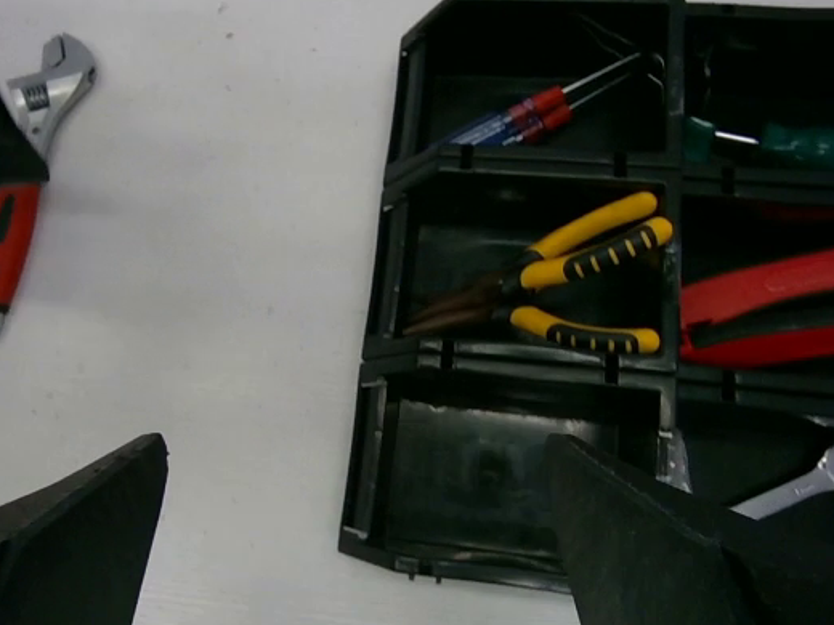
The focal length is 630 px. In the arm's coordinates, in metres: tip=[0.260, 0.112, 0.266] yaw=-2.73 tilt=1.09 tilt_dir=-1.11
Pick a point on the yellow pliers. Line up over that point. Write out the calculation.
Yellow pliers: at (576, 276)
Where the gripper would land: (397, 489)
Error right in the picture ≈ 0.106 m
Error up in the picture ≈ 0.112 m
Picture right, in the arm's axes = (cos(yaw), sin(yaw)) = (cos(-2.73), sin(-2.73)) = (-0.916, -0.400)
Picture up, in the arm's axes = (-sin(yaw), cos(yaw)) = (0.400, -0.916)
Move = error right × picture right + error up × picture up = 0.106 × (-0.916, -0.400) + 0.112 × (0.400, -0.916) = (-0.052, -0.145) m
New position = tip + move = (0.260, 0.112) + (-0.052, -0.145) = (0.208, -0.033) m
Length of the move = √((-0.052)² + (-0.145)²) = 0.154 m
Lined up already (within 0.02 m)? 0.154 ≥ 0.02, so no
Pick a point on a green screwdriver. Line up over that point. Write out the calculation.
Green screwdriver: at (801, 138)
Where the gripper would land: (397, 489)
Error right in the picture ≈ 0.272 m
Error up in the picture ≈ 0.220 m
Picture right, in the arm's axes = (cos(yaw), sin(yaw)) = (cos(-2.73), sin(-2.73)) = (-0.916, -0.400)
Picture up, in the arm's axes = (-sin(yaw), cos(yaw)) = (0.400, -0.916)
Move = error right × picture right + error up × picture up = 0.272 × (-0.916, -0.400) + 0.220 × (0.400, -0.916) = (-0.161, -0.310) m
New position = tip + move = (0.260, 0.112) + (-0.161, -0.310) = (0.099, -0.198) m
Length of the move = √((-0.161)² + (-0.310)²) = 0.349 m
Lined up already (within 0.02 m)? 0.349 ≥ 0.02, so no
